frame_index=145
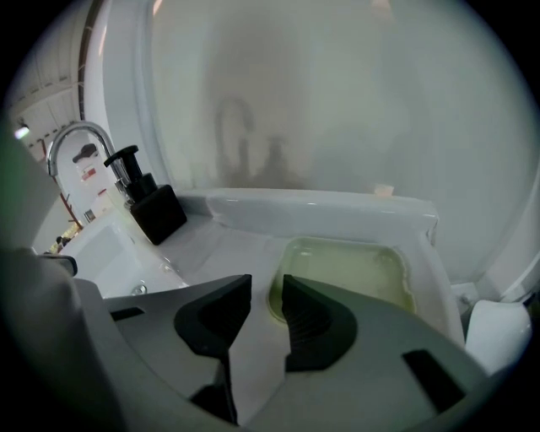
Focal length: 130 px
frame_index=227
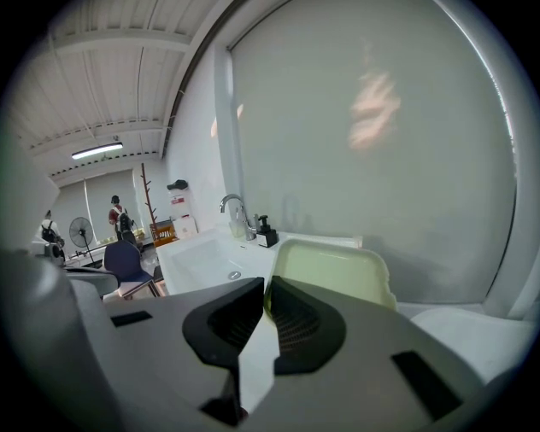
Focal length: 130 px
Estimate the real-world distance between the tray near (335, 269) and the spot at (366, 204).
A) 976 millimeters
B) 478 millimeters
B)

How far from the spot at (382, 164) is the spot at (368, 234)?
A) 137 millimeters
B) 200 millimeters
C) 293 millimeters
C)

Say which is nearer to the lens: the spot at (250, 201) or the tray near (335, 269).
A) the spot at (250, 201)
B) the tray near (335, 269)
B)

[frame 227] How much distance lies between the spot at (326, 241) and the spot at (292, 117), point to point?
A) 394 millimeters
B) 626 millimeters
B)

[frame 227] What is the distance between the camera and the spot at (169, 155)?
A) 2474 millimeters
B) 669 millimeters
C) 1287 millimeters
A)

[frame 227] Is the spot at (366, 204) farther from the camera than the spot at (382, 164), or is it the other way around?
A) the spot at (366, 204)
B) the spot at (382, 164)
A)

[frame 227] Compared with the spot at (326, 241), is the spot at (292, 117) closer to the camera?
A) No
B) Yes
A)

